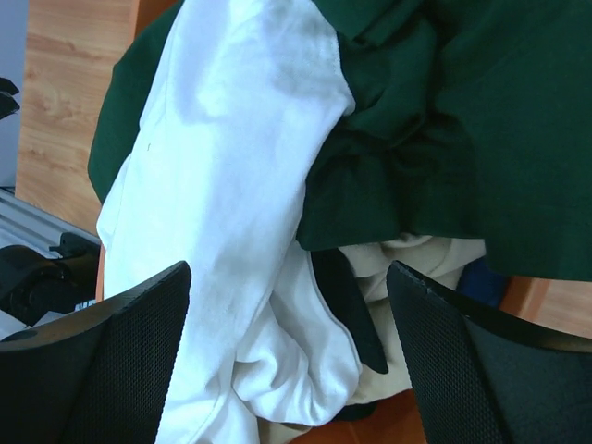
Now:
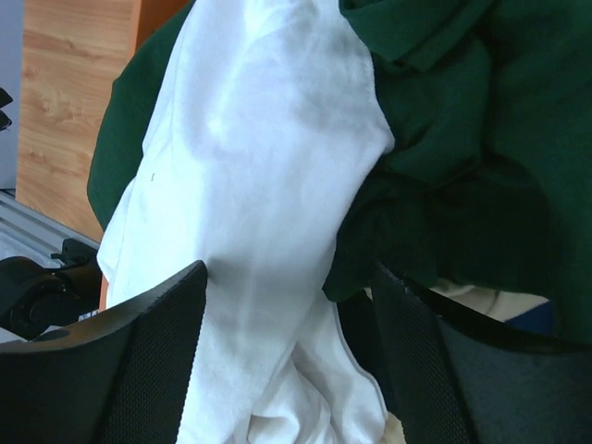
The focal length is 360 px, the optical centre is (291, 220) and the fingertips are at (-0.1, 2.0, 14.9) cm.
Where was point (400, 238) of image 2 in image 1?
[362, 190]
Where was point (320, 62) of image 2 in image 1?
[294, 41]
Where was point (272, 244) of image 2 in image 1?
[251, 195]
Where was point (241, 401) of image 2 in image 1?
[226, 341]
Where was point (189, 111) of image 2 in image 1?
[181, 85]
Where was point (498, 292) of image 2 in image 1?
[450, 240]
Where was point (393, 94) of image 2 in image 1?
[356, 67]
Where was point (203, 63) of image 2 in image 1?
[194, 45]
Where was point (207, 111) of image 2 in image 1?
[197, 85]
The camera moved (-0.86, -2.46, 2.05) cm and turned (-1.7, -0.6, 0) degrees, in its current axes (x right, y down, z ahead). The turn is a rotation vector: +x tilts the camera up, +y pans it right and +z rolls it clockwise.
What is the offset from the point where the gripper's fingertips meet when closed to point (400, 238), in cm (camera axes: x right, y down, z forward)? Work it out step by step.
Same point in image 1: (362, 190)
Lens distortion: small
Corrected for the turn = (362, 190) rotated by (1.7, 0.6, 0) degrees = (366, 179)
Shift in y = 179 - 238 = -59 px
Pixels from centre = 179 - 220 = -41 px
Depth = (focal length × move down - pixels from centre × move ahead) / shift = (360 × (-2.46) - (-41) × 2.05) / (-59) = (-885.6 - (-84.05)) / (-59) = -801.55 / (-59) = 13.6 cm
Right of the camera = (x - centre x) × depth / focal length = (400 - 291) × 13.6 / 360 = 4.1 cm
Down from the camera = (y - centre y) × depth / focal length = (238 - 220) × 13.6 / 360 = 0.7 cm
Offset = (right, down, depth) - fingertips = (4.1, 0.7, 13.6) - (-0.1, 2.0, 14.9) = (4.2, -1.3, -1.3) cm
If I closed now, would that point be between the fingertips? no
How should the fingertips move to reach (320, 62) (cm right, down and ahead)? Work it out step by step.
Same point in image 1: (294, 41)
Lens distortion: small
Corrected for the turn = (294, 41) rotated by (1.7, 0.6, 0) degrees = (298, 27)
Shift in y = 27 - 62 = -35 px
Pixels from centre = 27 - 220 = -193 px
Depth = (focal length × move down - pixels from centre × move ahead) / shift = (360 × (-2.46) - (-193) × 2.05) / (-35) = (-885.6 - (-395.65)) / (-35) = -489.95 / (-35) = 14.0 cm
Right of the camera = (x - centre x) × depth / focal length = (320 - 291) × 14.0 / 360 = 1.1 cm
Down from the camera = (y - centre y) × depth / focal length = (62 - 220) × 14.0 / 360 = -6.1 cm
Offset = (right, down, depth) - fingertips = (1.1, -6.1, 14.0) - (-0.1, 2.0, 14.9) = (1.2, -8.1, -0.9) cm
If I closed now, would that point be between the fingertips? no
